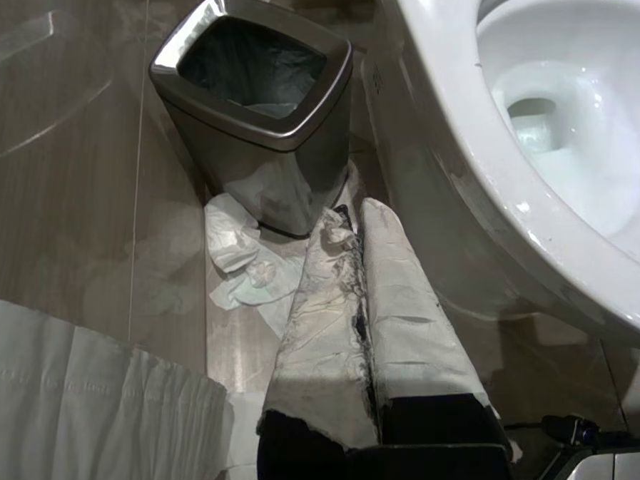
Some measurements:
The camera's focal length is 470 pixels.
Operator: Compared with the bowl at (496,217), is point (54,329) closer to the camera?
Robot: Yes
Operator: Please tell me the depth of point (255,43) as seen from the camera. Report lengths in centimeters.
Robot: 63.6 cm
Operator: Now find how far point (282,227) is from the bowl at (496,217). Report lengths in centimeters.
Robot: 45.3 cm
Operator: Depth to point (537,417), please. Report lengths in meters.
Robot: 0.642 m
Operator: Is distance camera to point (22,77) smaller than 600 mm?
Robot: Yes
